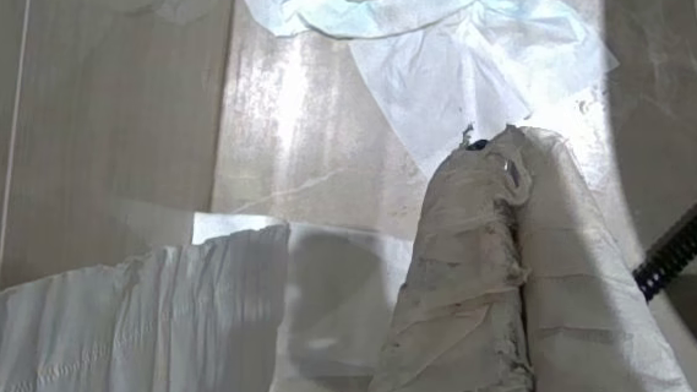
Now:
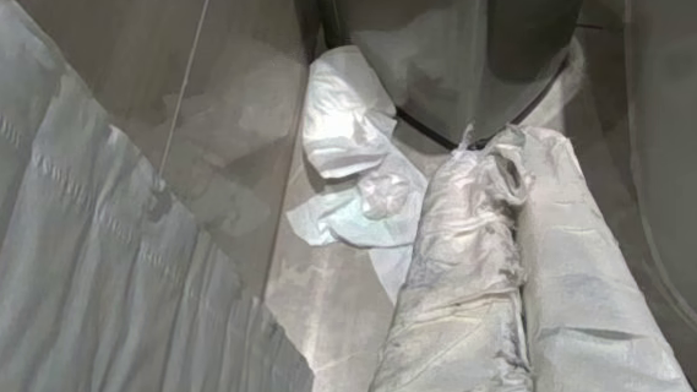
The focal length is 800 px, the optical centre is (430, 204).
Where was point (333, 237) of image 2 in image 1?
[303, 25]
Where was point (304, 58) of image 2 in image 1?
out of view
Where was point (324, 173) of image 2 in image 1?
out of view
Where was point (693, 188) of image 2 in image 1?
out of view
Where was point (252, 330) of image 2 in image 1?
[169, 291]
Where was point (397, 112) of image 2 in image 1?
out of view
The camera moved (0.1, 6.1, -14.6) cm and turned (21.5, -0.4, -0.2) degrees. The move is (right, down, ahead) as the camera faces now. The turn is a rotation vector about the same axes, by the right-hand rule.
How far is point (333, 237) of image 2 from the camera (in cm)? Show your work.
In image 1: (303, 25)
Lens distortion: small
Without the rotation = (303, 25) rotated by (-21.5, 0.4, 0.2) degrees = (310, 329)
Disparity in y = 329 - 237 = 92 px
Pixels from centre = 329 - 204 = 125 px
Depth = (focal length × move down - pixels from centre × move ahead) / disparity = (800 × 6.1 - 125 × (-14.6)) / 92 = (4880 - (-1825)) / 92 = 6705 / 92 = 72.9 cm
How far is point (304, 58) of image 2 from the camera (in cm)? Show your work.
In image 1: out of view, so can't triangulate
Depth ≈ 75.6 cm
